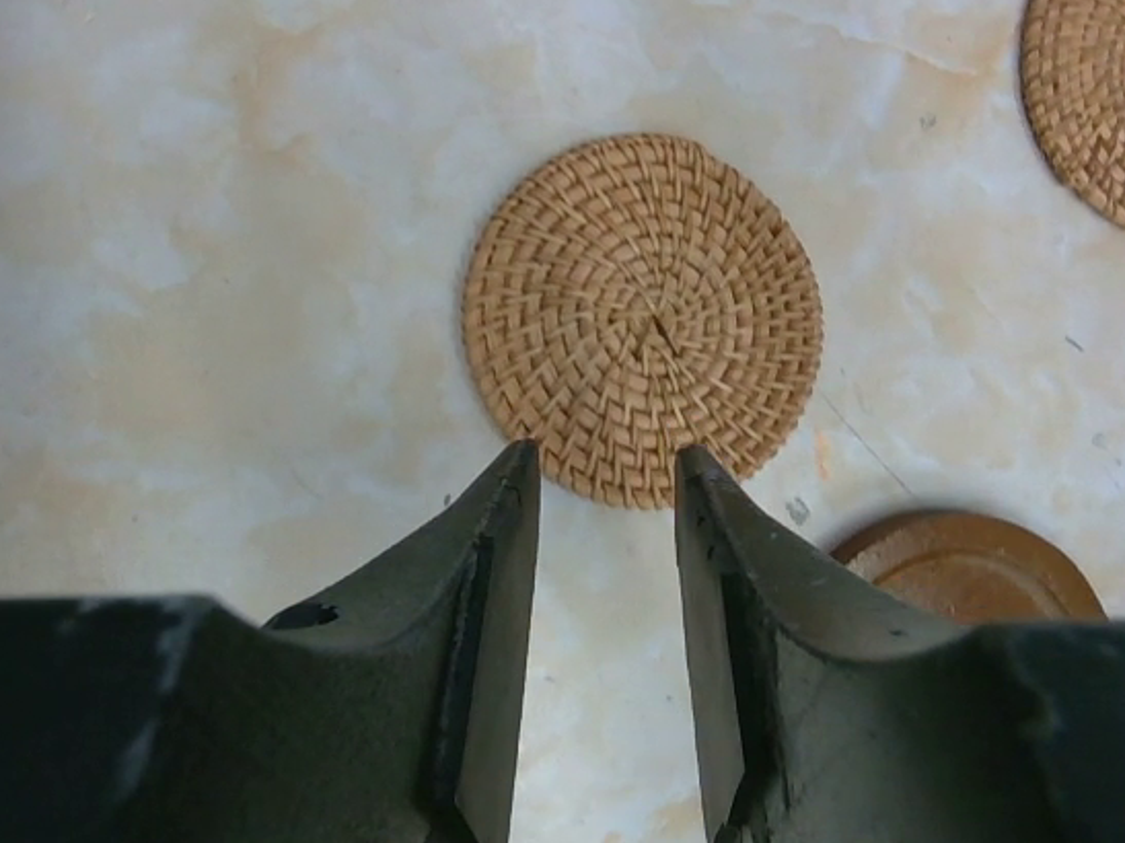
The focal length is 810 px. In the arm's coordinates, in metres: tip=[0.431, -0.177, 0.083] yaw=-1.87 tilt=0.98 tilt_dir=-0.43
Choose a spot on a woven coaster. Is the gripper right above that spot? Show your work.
Woven coaster: at (644, 301)
Where the gripper would land: (566, 460)
Error right in the picture ≈ 0.021 m
Error up in the picture ≈ 0.042 m
Picture right, in the arm's axes = (cos(yaw), sin(yaw)) = (cos(-1.87), sin(-1.87)) = (-0.295, -0.956)
Picture up, in the arm's axes = (-sin(yaw), cos(yaw)) = (0.956, -0.295)
Move = error right × picture right + error up × picture up = 0.021 × (-0.295, -0.956) + 0.042 × (0.956, -0.295) = (0.034, -0.032) m
Target = tip + move = (0.431, -0.177) + (0.034, -0.032) = (0.465, -0.209) m
Length of the move = √(0.034² + (-0.032)²) = 0.047 m
Lined up (within 0.02 m)? 0.047 ≥ 0.02, so no
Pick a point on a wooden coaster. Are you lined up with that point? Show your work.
Wooden coaster: at (965, 566)
Where the gripper would land: (566, 460)
Error right in the picture ≈ 0.115 m
Error up in the picture ≈ -0.030 m
Picture right, in the arm's axes = (cos(yaw), sin(yaw)) = (cos(-1.87), sin(-1.87)) = (-0.295, -0.956)
Picture up, in the arm's axes = (-sin(yaw), cos(yaw)) = (0.956, -0.295)
Move = error right × picture right + error up × picture up = 0.115 × (-0.295, -0.956) + (-0.030) × (0.956, -0.295) = (-0.063, -0.101) m
Target = tip + move = (0.431, -0.177) + (-0.063, -0.101) = (0.368, -0.278) m
Length of the move = √((-0.063)² + (-0.101)²) = 0.119 m
Lined up (within 0.02 m)? 0.119 ≥ 0.02, so no
